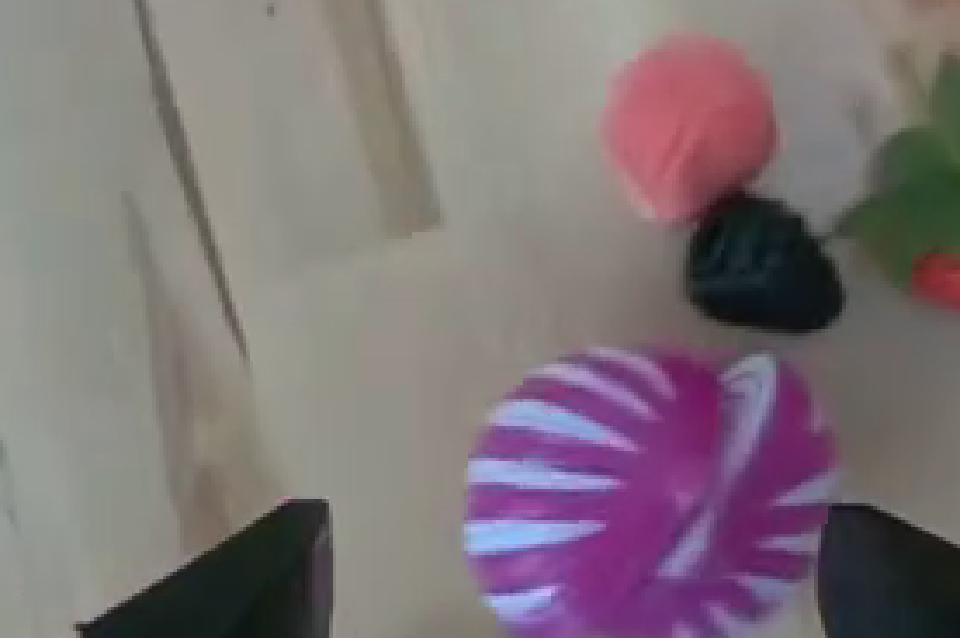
> In the image, should the black berry move up or down to reach the purple-and-white striped ball?
down
> Is the black berry too wide to fit in a gripper that opens to 3.8 cm?
Nope.
